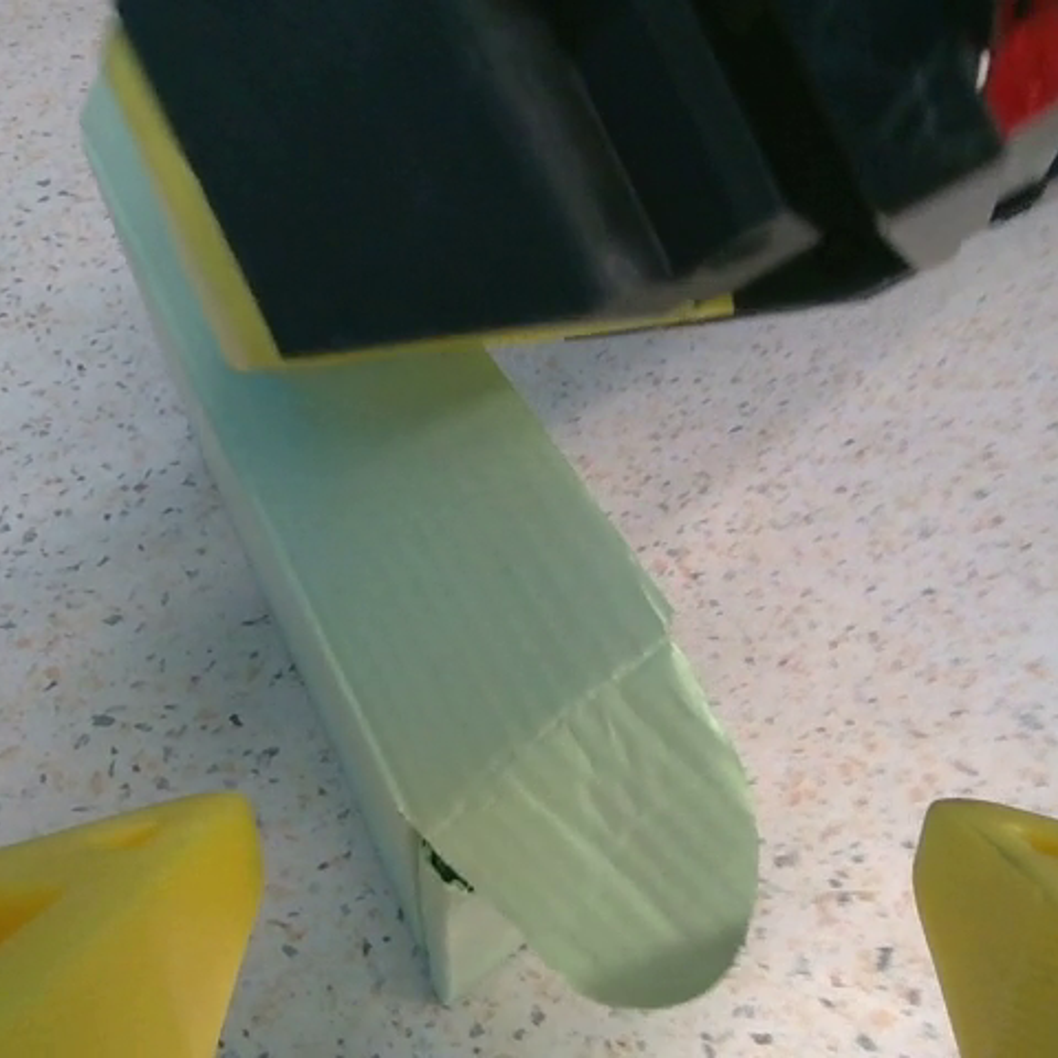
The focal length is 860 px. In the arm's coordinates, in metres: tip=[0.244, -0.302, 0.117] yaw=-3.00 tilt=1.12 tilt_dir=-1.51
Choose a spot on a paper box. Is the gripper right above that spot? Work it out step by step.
Paper box: pixel (545, 776)
Going straight down, the gripper lands at: (584, 843)
Offset right in the image ≈ -0.006 m
Offset up in the image ≈ 0.001 m
Image right, in the arm's axes = (cos(yaw), sin(yaw)) = (cos(-3.00), sin(-3.00)) = (-0.990, -0.141)
Image up, in the arm's axes = (-sin(yaw), cos(yaw)) = (0.141, -0.990)
Move = offset right × image right + offset up × image up = -0.006 × (-0.990, -0.141) + 0.001 × (0.141, -0.990) = (0.006, 0.000) m
Target = tip + move = (0.244, -0.302) + (0.006, 0.000) = (0.250, -0.302) m
Length of the move = √(0.006² + 0.000²) = 0.006 m
Lined up (within 0.02 m)? 0.006 < 0.02, so yes
